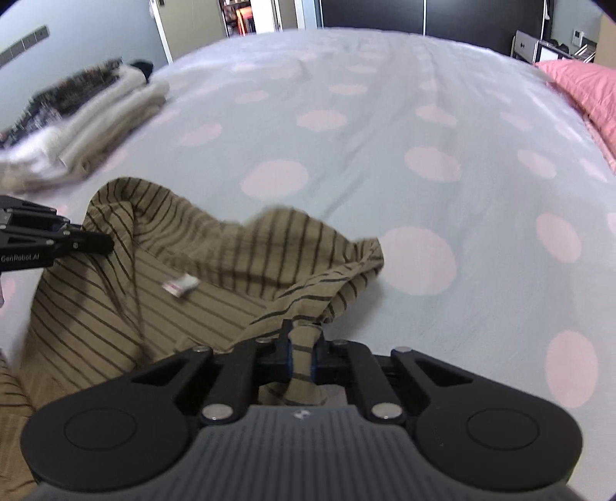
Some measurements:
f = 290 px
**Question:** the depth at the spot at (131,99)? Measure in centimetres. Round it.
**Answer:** 42 centimetres.

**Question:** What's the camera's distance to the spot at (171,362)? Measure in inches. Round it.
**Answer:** 3 inches.

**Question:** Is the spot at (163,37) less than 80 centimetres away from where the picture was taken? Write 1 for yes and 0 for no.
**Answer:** 0

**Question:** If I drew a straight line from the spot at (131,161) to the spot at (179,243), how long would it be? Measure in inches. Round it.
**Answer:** 10 inches.

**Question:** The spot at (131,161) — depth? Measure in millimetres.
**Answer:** 376 millimetres.

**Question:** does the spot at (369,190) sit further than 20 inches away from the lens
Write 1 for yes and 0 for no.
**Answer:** 0

